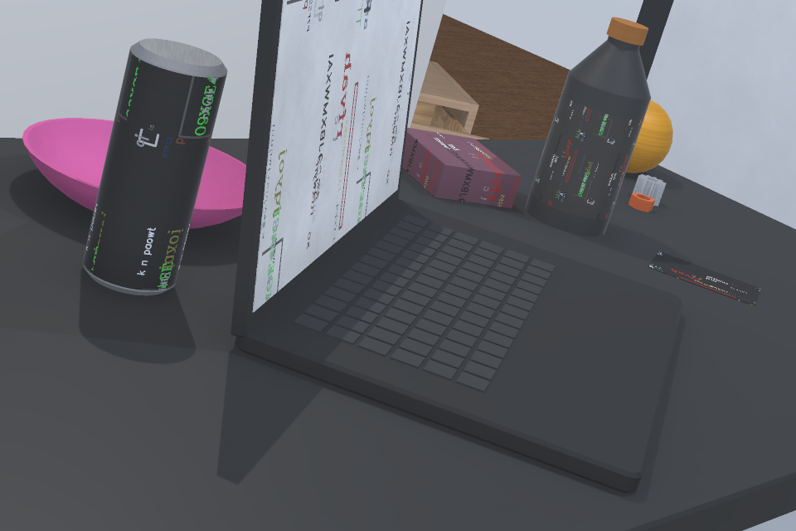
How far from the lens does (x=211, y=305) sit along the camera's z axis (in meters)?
0.842

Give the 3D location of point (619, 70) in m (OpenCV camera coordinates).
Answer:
(0.171, -0.151, 1.153)

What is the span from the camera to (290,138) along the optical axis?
80.2 cm

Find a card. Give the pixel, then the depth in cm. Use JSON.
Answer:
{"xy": [705, 278], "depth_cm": 116.8}

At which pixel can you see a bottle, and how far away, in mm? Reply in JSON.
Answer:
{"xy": [593, 135], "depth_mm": 1160}

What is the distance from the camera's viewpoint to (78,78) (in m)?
1.377

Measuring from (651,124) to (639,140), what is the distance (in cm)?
1.9

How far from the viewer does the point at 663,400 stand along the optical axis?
899mm

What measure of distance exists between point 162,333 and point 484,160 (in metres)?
0.477

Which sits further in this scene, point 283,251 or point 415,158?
point 415,158

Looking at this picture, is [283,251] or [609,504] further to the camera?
[283,251]

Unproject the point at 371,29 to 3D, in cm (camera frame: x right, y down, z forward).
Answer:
(-1.6, -14.7, 92.9)

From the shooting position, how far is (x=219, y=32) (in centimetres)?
147.6

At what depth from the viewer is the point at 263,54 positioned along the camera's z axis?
0.747 metres

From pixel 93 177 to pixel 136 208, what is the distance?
0.185 meters

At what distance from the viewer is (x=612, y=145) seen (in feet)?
3.818

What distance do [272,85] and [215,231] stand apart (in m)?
0.221

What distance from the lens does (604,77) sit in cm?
115.2

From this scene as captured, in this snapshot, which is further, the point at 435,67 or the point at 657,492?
the point at 435,67
